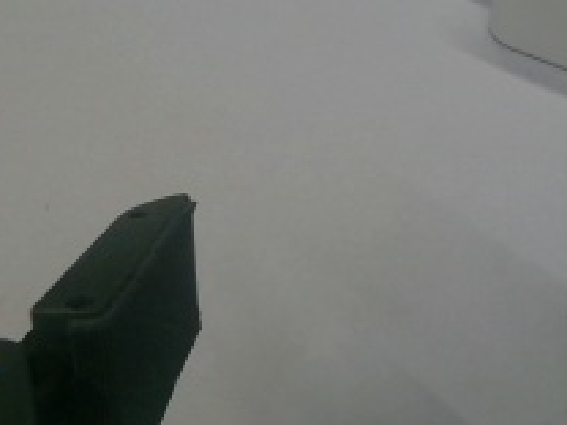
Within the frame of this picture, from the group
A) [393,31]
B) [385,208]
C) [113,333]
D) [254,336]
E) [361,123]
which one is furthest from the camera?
[393,31]

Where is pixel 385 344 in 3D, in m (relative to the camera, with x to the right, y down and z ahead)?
(0.024, 0.031, 0.140)

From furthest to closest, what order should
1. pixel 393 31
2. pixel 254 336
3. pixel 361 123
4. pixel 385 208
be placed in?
pixel 393 31 → pixel 361 123 → pixel 385 208 → pixel 254 336

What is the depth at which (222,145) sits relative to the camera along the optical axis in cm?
19.0

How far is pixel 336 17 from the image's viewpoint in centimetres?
23.0

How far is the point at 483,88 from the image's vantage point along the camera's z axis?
0.637 feet

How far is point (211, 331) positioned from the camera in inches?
5.80

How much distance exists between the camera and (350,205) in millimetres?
168

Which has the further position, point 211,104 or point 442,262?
point 211,104

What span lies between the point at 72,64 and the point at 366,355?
0.528 feet

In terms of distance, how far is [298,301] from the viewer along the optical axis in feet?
0.492

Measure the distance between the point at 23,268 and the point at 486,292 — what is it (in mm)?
123

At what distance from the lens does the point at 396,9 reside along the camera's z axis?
0.753 feet

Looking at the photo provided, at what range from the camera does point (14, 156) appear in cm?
19.7

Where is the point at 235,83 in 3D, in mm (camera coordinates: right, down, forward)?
(-17, -46, 210)

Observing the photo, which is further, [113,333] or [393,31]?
[393,31]

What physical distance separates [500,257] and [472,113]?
0.057 metres

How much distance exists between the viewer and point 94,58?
229 mm

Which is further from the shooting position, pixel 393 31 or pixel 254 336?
pixel 393 31

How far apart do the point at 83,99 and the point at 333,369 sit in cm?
13.5

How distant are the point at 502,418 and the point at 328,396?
0.038m

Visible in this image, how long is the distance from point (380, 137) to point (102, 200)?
0.087m

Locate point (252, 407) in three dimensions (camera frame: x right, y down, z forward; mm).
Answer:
(-7, 43, 134)
